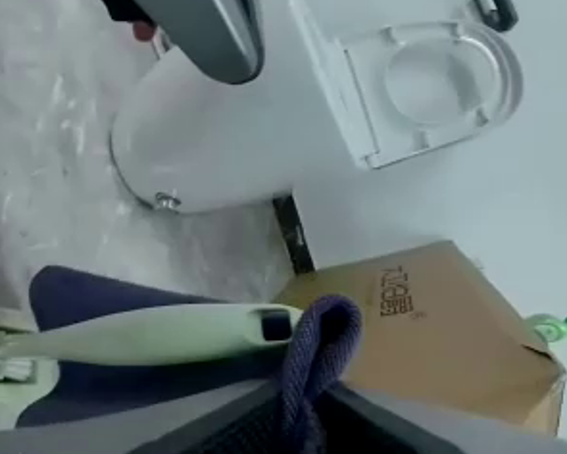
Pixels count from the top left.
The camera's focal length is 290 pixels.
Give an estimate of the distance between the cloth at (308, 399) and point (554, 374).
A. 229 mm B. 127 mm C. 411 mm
C. 411 mm

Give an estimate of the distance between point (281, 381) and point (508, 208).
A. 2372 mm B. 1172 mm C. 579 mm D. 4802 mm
B. 1172 mm

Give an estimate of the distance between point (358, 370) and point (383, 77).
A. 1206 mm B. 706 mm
B. 706 mm

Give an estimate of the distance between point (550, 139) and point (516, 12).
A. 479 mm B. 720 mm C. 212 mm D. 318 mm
A. 479 mm

